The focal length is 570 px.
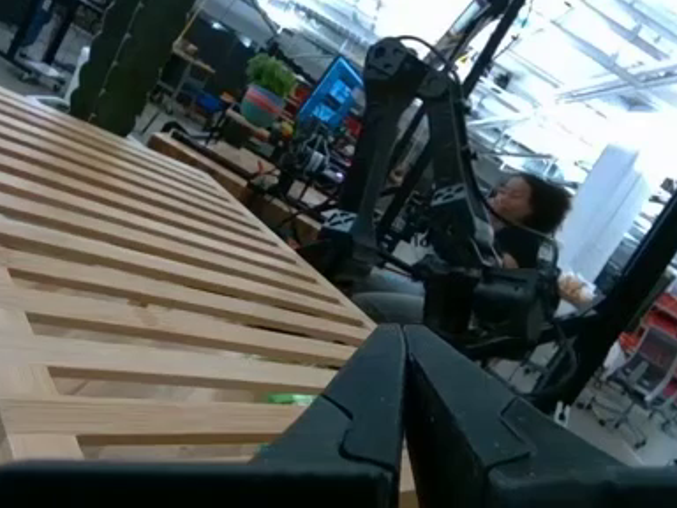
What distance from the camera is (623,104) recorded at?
174.99 inches

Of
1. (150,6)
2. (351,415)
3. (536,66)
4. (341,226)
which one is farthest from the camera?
(536,66)

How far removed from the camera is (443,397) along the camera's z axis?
75 mm

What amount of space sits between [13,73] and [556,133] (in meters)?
4.438

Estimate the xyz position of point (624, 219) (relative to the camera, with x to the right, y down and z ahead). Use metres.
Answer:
(2.232, -0.268, 4.358)

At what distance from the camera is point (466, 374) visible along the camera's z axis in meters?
0.081

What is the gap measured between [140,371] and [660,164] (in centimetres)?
497.5

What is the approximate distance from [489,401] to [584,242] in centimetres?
477.1

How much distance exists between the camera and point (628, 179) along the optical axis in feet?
14.303

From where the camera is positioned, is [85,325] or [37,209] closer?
[85,325]

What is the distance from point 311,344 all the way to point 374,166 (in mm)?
514

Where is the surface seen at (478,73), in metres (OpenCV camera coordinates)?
(0.443, -0.571, 1.782)

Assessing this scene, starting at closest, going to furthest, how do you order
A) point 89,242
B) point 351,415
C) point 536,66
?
point 351,415 < point 89,242 < point 536,66

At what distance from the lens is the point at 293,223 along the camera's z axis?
1.682 m

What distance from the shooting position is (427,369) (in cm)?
8.3

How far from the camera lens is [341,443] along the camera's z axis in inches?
2.44

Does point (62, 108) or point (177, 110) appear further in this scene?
point (177, 110)

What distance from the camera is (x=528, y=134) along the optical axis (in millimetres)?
4683

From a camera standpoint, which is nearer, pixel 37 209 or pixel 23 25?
pixel 37 209

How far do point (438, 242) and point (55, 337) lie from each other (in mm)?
530

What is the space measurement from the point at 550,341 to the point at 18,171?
68.7 cm

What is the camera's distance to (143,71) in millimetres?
579

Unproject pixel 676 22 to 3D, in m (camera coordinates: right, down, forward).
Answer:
(2.089, -1.434, 3.425)
